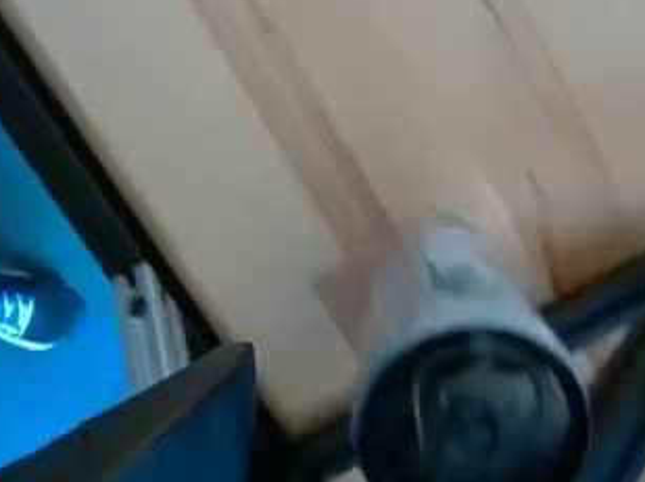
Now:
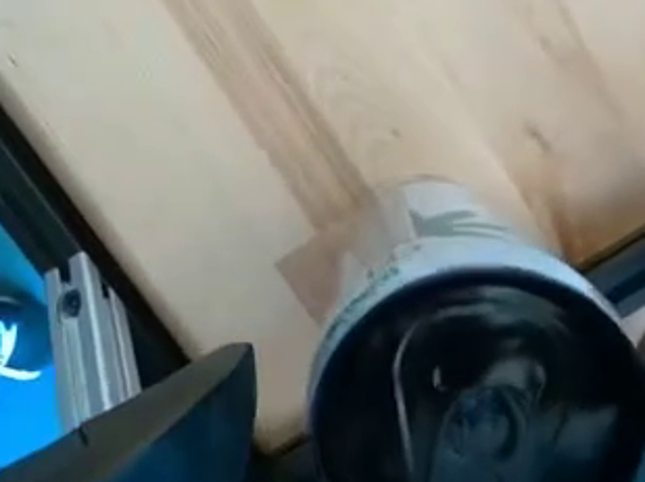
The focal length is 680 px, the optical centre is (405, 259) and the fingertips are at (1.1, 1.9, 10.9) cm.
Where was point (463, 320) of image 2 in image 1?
[468, 368]
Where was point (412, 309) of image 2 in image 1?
[429, 353]
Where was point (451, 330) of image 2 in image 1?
[460, 375]
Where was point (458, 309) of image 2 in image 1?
[464, 360]
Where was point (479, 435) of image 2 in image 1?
[471, 438]
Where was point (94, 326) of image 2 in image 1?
[157, 327]
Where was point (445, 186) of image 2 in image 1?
[455, 232]
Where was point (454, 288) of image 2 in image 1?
[462, 345]
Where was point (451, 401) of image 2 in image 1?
[453, 415]
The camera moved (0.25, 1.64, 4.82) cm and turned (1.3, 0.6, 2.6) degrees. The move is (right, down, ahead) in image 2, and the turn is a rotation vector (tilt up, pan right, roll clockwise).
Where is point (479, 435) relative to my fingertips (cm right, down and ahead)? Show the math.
In image 1: (471, 438)
Lens distortion: small
With the camera's turn undone = (471, 438) rotated by (-1.3, -0.6, -2.6) degrees = (473, 451)
Disparity in y = 451 - 435 = 16 px
Pixels from centre = 451 - 259 = 192 px
Depth = (focal length * move down - pixels from centre * move ahead) / disparity = (680 * 1.64 - 192 * 4.82) / 16 = (1115.2 - 925.44) / 16 = 189.76 / 16 = 11.9 cm
Right of the camera = (x - centre x) * depth / focal length = (479 - 405) * 11.9 / 680 = 1.3 cm
Down from the camera = (y - centre y) * depth / focal length = (435 - 259) * 11.9 / 680 = 3.1 cm
Offset = (right, down, depth) - fingertips = (1.3, 3.1, 11.9) - (1.1, 1.9, 10.9) = (0.2, 1.2, 1.0) cm
Between the fingers? maybe
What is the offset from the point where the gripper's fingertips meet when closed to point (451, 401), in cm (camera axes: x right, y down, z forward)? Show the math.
In image 1: (453, 415)
Lens distortion: small
With the camera's turn undone = (453, 415) rotated by (-1.3, -0.6, -2.6) degrees = (454, 429)
Disparity in y = 429 - 401 = 28 px
Pixels from centre = 429 - 259 = 170 px
Depth = (focal length * move down - pixels from centre * move ahead) / disparity = (680 * 1.64 - 170 * 4.82) / 28 = (1115.2 - 819.4) / 28 = 295.8 / 28 = 10.6 cm
Right of the camera = (x - centre x) * depth / focal length = (451 - 405) * 10.6 / 680 = 0.7 cm
Down from the camera = (y - centre y) * depth / focal length = (401 - 259) * 10.6 / 680 = 2.2 cm
Offset = (right, down, depth) - fingertips = (0.7, 2.2, 10.6) - (1.1, 1.9, 10.9) = (-0.4, 0.3, -0.3) cm
Between the fingers? yes
